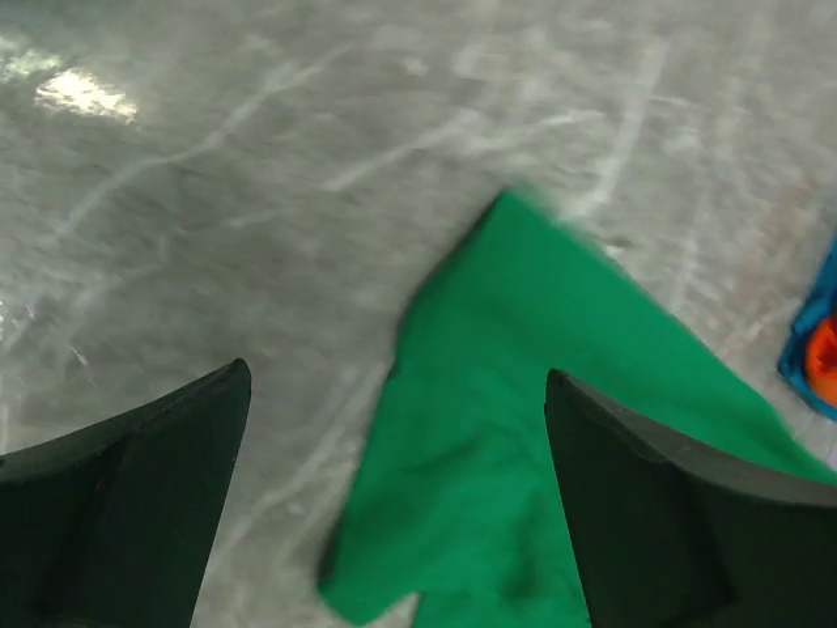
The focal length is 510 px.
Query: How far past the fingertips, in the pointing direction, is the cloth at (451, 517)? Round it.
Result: 0.02m
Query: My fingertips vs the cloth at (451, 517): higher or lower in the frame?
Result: Higher
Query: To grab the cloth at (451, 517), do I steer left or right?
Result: Right
